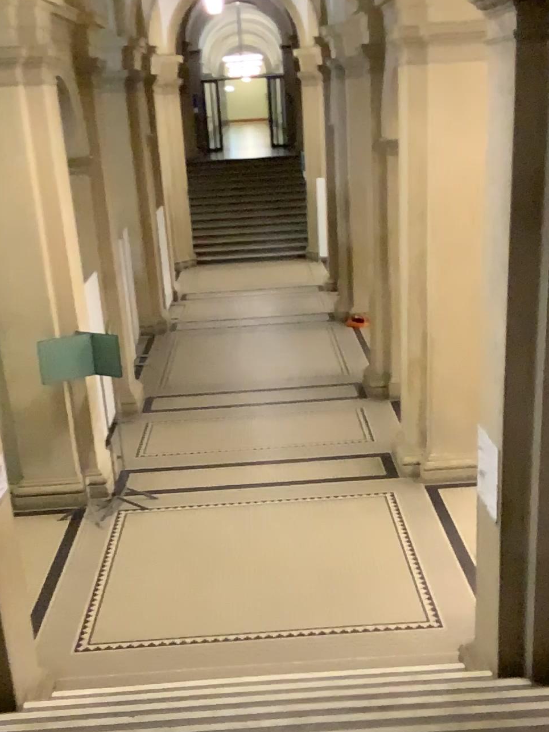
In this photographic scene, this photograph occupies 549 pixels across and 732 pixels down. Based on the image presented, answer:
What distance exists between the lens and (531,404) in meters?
4.65

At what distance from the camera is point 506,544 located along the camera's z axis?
4.83 m

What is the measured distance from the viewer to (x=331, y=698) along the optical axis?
468 centimetres

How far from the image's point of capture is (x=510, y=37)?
4.39 m

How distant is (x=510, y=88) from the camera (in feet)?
14.6

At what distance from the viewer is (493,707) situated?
422 cm

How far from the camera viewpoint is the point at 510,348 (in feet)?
15.2

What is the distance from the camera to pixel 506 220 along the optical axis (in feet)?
14.9

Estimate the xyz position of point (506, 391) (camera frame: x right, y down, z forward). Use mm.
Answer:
(1201, 133, 4679)

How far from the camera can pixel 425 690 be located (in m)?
4.71
